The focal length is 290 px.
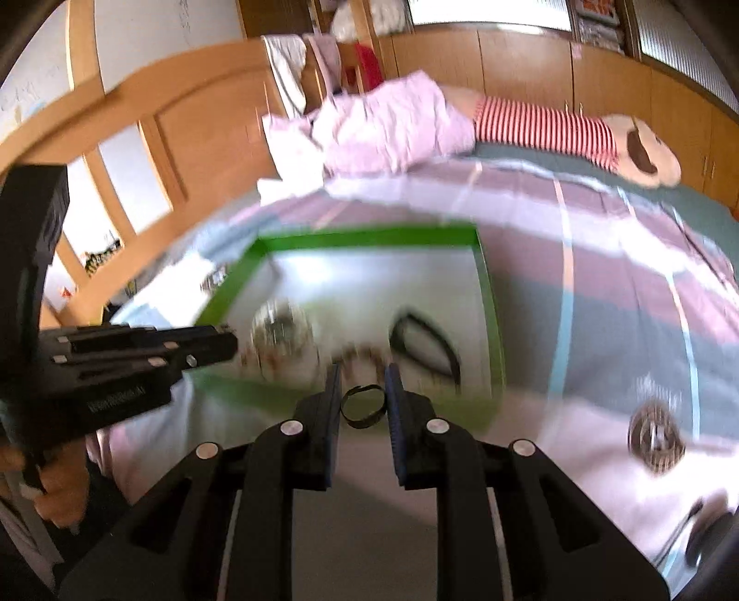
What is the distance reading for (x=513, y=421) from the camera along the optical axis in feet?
0.646

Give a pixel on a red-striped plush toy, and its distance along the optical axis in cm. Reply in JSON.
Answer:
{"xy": [554, 130], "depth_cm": 65.1}

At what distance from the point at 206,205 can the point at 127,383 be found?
2.086 feet

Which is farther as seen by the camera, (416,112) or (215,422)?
(416,112)

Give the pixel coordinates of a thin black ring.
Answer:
(363,406)

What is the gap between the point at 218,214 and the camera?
60.0cm

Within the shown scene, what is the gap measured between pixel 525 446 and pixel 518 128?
100.6cm

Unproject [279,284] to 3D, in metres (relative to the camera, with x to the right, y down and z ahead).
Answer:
(-0.120, -0.025, 0.385)

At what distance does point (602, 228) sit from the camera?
0.361 m

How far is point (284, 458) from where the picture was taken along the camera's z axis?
2.50 inches

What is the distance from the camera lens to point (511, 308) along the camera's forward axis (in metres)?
0.284

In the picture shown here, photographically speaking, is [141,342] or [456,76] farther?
[456,76]

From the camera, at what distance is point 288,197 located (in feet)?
1.829

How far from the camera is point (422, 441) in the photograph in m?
0.074

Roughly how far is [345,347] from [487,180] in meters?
0.494

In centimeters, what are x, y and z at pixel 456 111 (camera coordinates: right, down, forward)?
(25.0, -52.2, 62.5)

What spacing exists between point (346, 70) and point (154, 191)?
0.845 metres

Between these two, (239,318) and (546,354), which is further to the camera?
(239,318)

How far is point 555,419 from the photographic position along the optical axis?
0.609 feet
